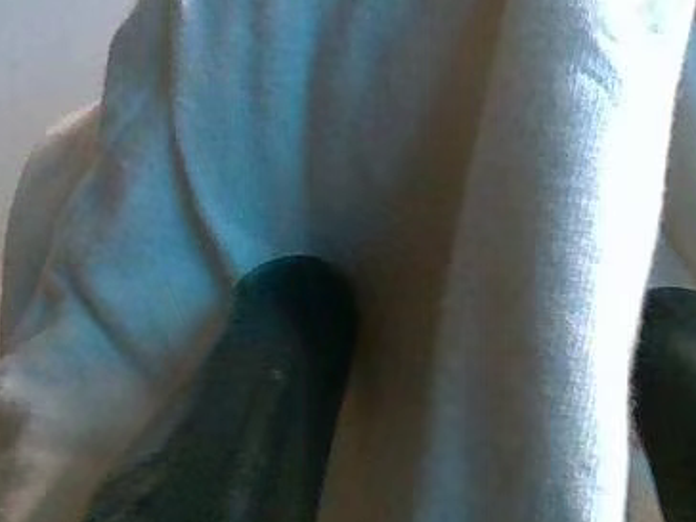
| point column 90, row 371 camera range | 111 millimetres |
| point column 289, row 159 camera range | 102 millimetres |
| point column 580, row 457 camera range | 65 millimetres |
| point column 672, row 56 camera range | 76 millimetres |
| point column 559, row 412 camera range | 66 millimetres |
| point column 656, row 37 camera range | 74 millimetres |
